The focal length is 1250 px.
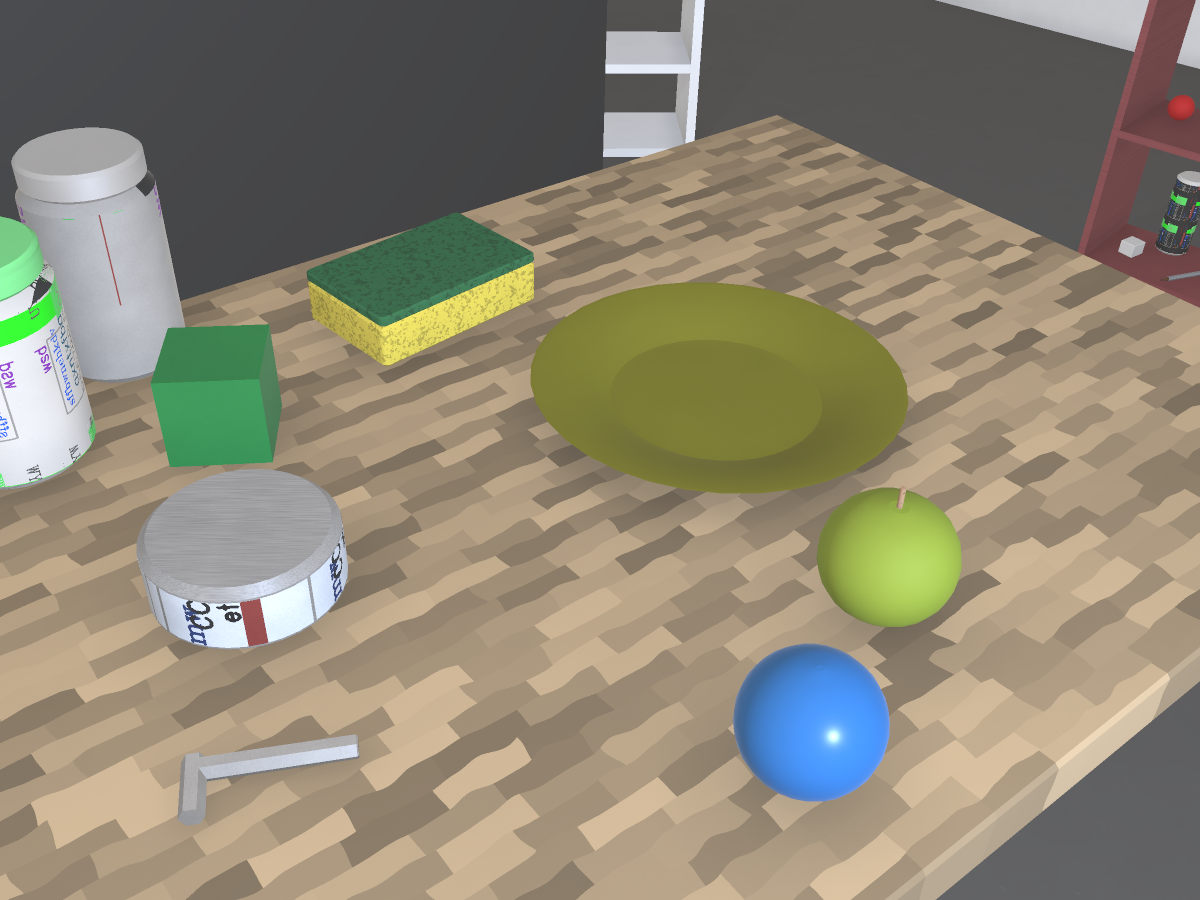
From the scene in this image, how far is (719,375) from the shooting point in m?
0.686

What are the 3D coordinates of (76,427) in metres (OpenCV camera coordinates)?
(-0.252, -0.011, 0.604)

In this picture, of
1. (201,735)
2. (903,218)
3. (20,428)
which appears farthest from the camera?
(903,218)

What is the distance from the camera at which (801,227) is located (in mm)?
839

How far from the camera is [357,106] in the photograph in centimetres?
102.0

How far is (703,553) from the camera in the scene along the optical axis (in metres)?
0.575

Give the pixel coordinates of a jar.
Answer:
(102, 246)

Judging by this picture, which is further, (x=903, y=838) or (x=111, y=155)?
(x=111, y=155)

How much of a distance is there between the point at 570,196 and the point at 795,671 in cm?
50.2

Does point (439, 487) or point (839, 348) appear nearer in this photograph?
point (439, 487)

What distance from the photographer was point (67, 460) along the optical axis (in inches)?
23.78

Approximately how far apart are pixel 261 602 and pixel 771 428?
277 mm

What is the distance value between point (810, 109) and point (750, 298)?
6.709ft

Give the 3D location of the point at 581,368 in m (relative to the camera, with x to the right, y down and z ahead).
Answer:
(-0.010, -0.044, 0.676)

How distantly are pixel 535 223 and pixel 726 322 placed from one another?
17.9 centimetres

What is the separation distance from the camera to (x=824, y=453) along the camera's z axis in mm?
619

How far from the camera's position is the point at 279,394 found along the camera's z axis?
65.4cm

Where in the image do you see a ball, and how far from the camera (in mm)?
[811,722], 433 mm

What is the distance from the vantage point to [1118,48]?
2.994 meters
